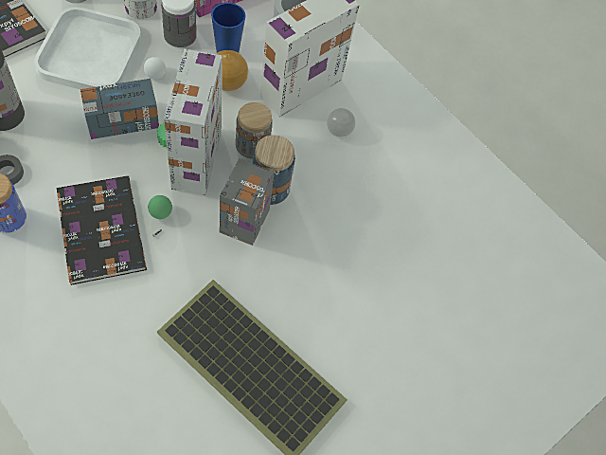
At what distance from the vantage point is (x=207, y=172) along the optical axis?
4.203 feet

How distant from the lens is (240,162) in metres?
1.202

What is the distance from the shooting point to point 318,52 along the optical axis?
1.328 metres

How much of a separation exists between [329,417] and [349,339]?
141 mm

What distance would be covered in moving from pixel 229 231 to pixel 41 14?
2.117ft

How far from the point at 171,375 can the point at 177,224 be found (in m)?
0.277

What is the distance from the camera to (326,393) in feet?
3.762

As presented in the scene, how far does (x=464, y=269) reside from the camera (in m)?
1.300

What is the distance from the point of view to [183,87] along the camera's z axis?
115.7 cm

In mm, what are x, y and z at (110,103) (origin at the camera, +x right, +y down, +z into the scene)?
(-351, -225, 1301)

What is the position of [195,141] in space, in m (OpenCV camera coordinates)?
(-0.175, -0.140, 1.168)

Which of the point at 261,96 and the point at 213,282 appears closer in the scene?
the point at 213,282

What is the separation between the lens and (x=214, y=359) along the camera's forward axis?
45.52 inches

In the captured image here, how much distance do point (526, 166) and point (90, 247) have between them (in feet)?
4.797

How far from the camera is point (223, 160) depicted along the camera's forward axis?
1355 millimetres

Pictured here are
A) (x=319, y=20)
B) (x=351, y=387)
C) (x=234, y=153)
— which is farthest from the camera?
(x=234, y=153)

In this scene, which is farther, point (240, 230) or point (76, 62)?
point (76, 62)
